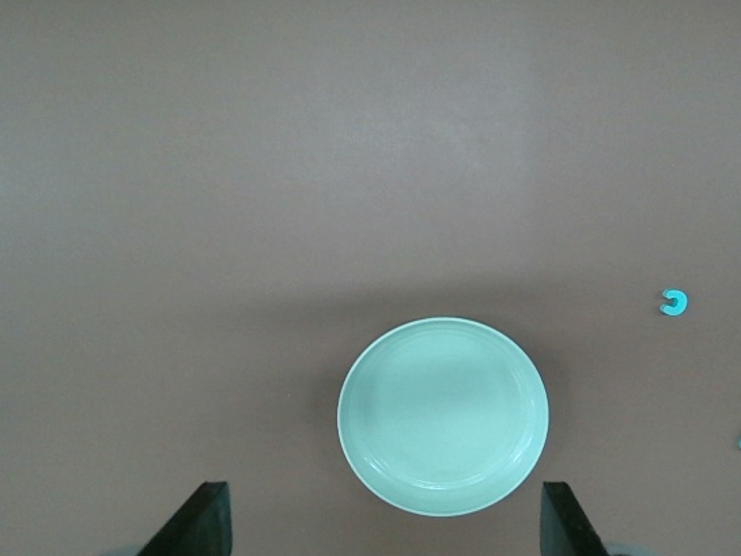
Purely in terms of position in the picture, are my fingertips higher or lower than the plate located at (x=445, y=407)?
lower
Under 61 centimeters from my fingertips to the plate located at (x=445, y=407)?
yes
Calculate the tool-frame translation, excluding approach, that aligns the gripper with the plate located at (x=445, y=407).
right: 3.4 centimeters, then down: 7.8 centimeters
